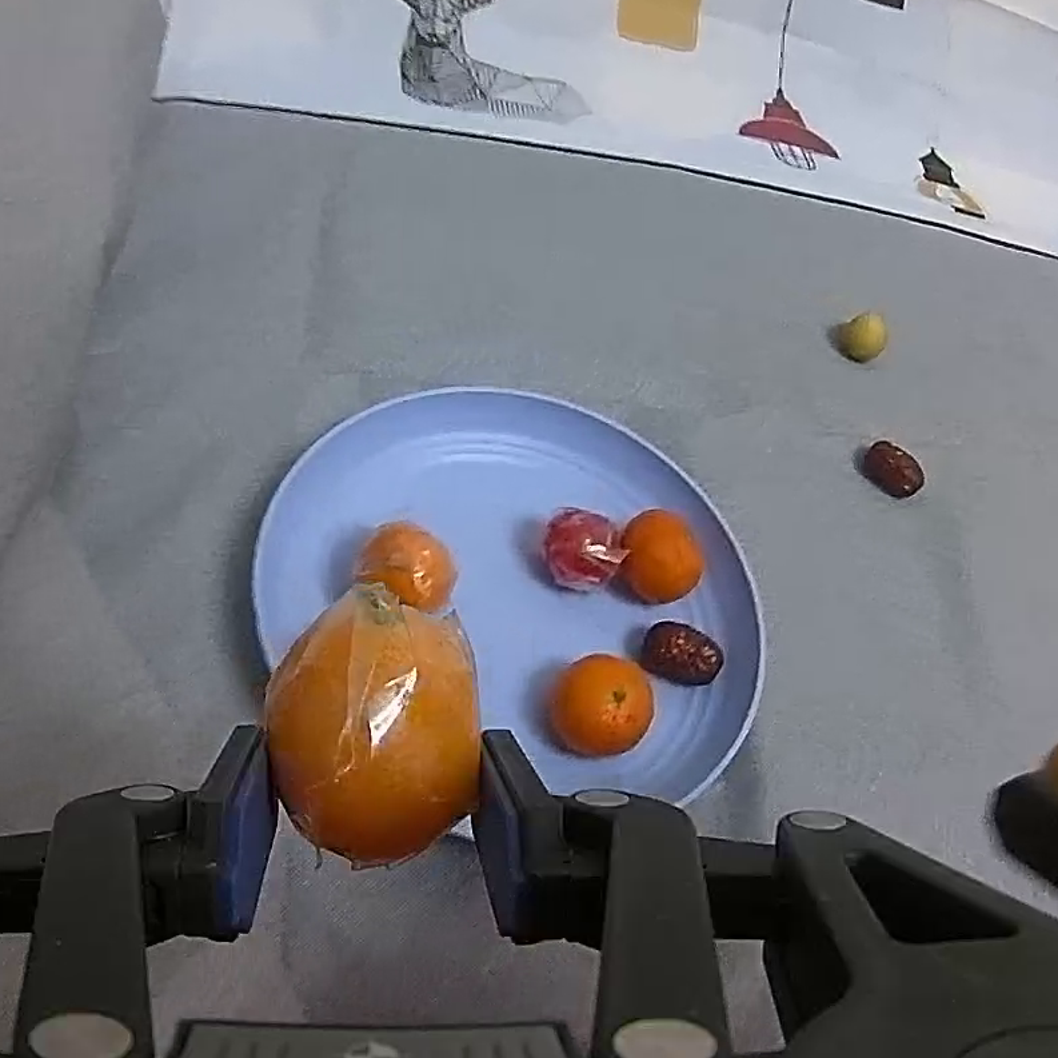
[request] With the plastic-wrapped orange at pixel (375, 718) as the fixed target, is the blue plate at pixel (478, 466) moved down or up in the image?
[reply] down
[request] The plastic-wrapped orange at pixel (375, 718) stays put; to reach it, must the blue plate at pixel (478, 466) move farther from the camera or closer to it?
[reply] closer
[request] Can you tell me if the plastic-wrapped orange at pixel (375, 718) is too wide for a gripper that opens to 2 cm?
[reply] yes
